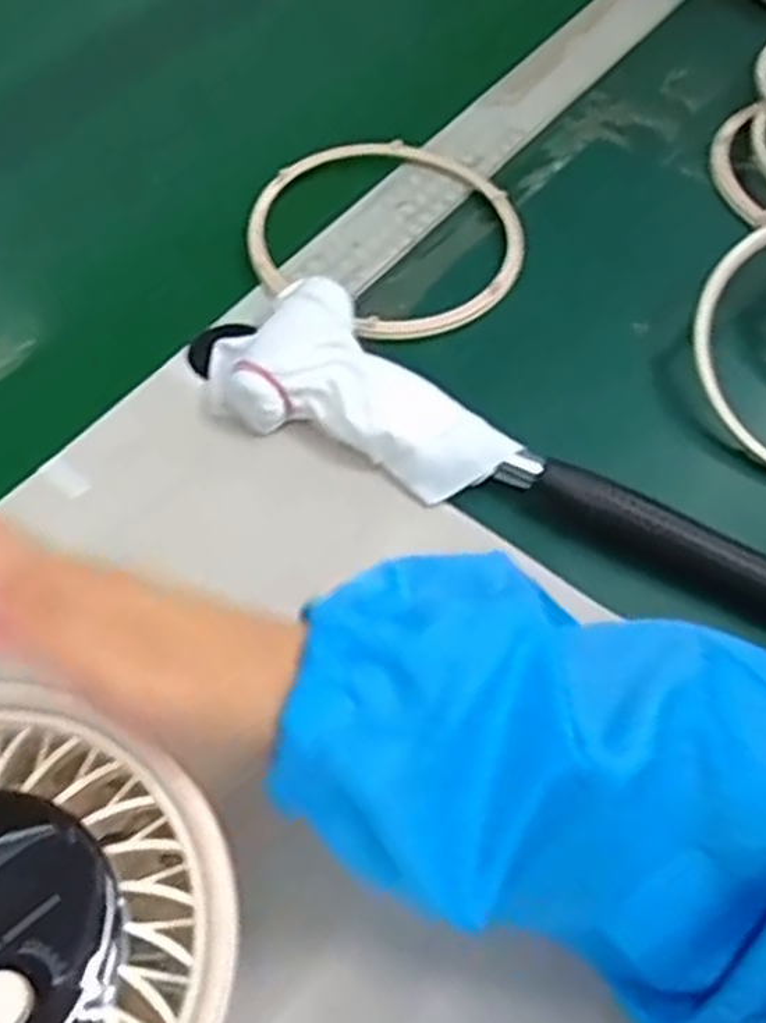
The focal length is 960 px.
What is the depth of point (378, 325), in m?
0.48
